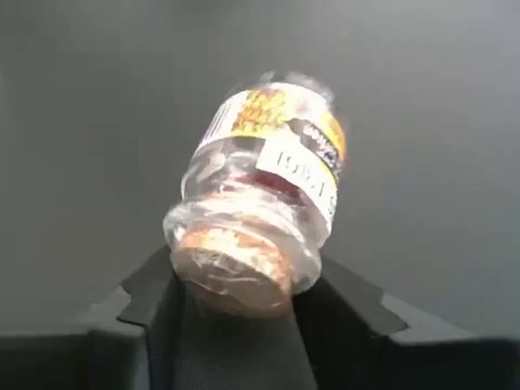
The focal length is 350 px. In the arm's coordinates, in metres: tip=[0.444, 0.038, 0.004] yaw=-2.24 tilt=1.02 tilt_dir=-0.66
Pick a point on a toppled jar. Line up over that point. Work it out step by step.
Toppled jar: pixel (257, 195)
Where the gripper would land: (243, 255)
Error right in the image: about 0.001 m
Error up in the image: about 0.000 m
Image right, in the arm's axes = (cos(yaw), sin(yaw)) = (cos(-2.24), sin(-2.24)) = (-0.620, -0.784)
Image up, in the arm's axes = (-sin(yaw), cos(yaw)) = (0.784, -0.620)
Move = error right * image right + error up * image up = 0.001 * (-0.620, -0.784) + 0.000 * (0.784, -0.620) = (-0.001, -0.001) m
New position = tip + move = (0.444, 0.038) + (-0.001, -0.001) = (0.443, 0.037) m
Length of the move = sqrt((-0.001)^2 + (-0.001)^2) = 0.001 m
Lined up already (within 0.02 m)? 0.001 < 0.02, so yes
